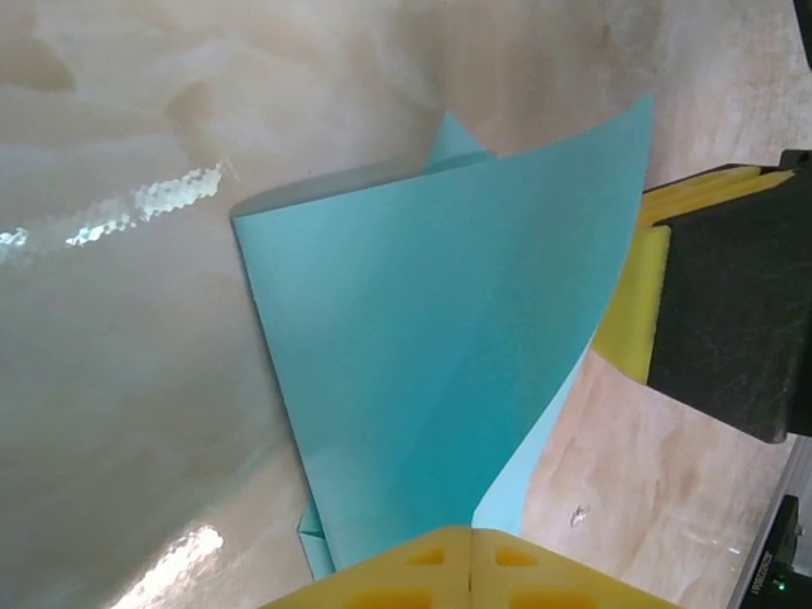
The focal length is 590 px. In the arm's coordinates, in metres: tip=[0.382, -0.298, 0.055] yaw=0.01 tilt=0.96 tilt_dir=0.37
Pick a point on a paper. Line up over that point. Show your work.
Paper: at (431, 306)
Going straight down, the gripper lands at: (391, 526)
Gap right in the image: about 0.004 m
Gap up in the image: about 0.039 m
Image right, in the arm's axes = (cos(yaw), sin(yaw)) = (cos(0.01), sin(0.01)) = (1.000, 0.010)
Image up, in the arm's axes = (-sin(yaw), cos(yaw)) = (-0.010, 1.000)
Move = gap right * image right + gap up * image up = 0.004 * (1.000, 0.010) + 0.039 * (-0.010, 1.000) = (0.004, 0.039) m
Target = tip + move = (0.382, -0.298) + (0.004, 0.039) = (0.386, -0.259) m
Length of the move = sqrt(0.004^2 + 0.039^2) = 0.039 m
Lined up to begin with (within 0.02 m)? 0.039 >= 0.02, so no
